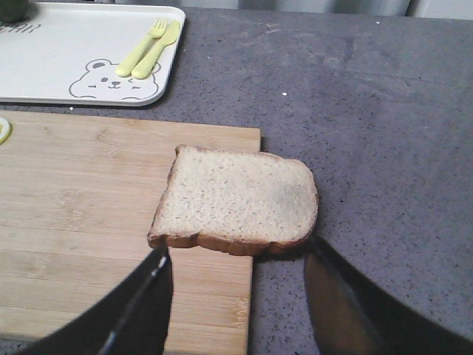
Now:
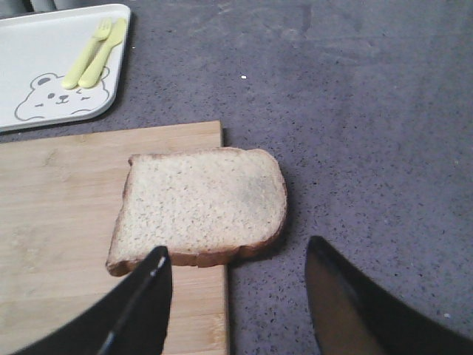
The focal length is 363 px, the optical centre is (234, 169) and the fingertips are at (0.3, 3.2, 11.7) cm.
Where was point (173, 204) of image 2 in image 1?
[213, 194]
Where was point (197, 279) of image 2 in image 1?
[227, 265]
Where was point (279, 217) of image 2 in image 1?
[309, 223]
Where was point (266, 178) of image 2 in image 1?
[300, 187]
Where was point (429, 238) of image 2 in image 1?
[442, 269]
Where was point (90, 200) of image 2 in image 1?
[135, 177]
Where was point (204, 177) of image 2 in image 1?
[243, 176]
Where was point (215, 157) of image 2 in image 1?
[255, 160]
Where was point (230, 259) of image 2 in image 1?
[258, 252]
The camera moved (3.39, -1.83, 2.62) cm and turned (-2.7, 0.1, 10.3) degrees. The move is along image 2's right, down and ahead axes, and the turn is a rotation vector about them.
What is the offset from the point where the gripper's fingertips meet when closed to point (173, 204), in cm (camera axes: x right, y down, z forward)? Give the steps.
In image 1: (213, 194)
Lens distortion: small
With the camera's turn undone = (213, 194) rotated by (2.7, -0.1, -10.3) degrees = (216, 180)
Parallax in x = 216 - 173 = 43 px
Pixels from centre = 216 - 234 = -18 px
Depth = (focal length * move right - pixels from centre * move ahead) / parallax = (363 * 3.39 - (-18) * 2.62) / 43 = (1230.57 - (-47.16)) / 43 = 1277.73 / 43 = 29.7 cm
Right of the camera = (x - centre x) * depth / focal length = (173 - 234) * 29.7 / 363 = -5.0 cm
Down from the camera = (y - centre y) * depth / focal length = (204 - 169) * 29.7 / 363 = 2.9 cm
Offset = (right, down, depth) - fingertips = (-5.0, 2.9, 29.7) - (0.3, 3.2, 11.7) = (-5.3, -0.3, 18.0) cm
Between the fingers? no
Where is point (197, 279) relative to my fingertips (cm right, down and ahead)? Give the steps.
In image 1: (227, 265)
Lens distortion: small
With the camera's turn undone = (227, 265) rotated by (2.7, -0.1, -10.3) degrees = (242, 247)
Parallax in x = 242 - 197 = 45 px
Pixels from centre = 242 - 234 = 8 px
Depth = (focal length * move right - pixels from centre * move ahead) / parallax = (363 * 3.39 - 8 * 2.62) / 45 = (1230.57 - 20.96) / 45 = 1209.61 / 45 = 26.9 cm
Right of the camera = (x - centre x) * depth / focal length = (197 - 234) * 26.9 / 363 = -2.7 cm
Down from the camera = (y - centre y) * depth / focal length = (279 - 169) * 26.9 / 363 = 8.2 cm
Offset = (right, down, depth) - fingertips = (-2.7, 8.2, 26.9) - (0.3, 3.2, 11.7) = (-3.0, 5.0, 15.2) cm
Between the fingers? no
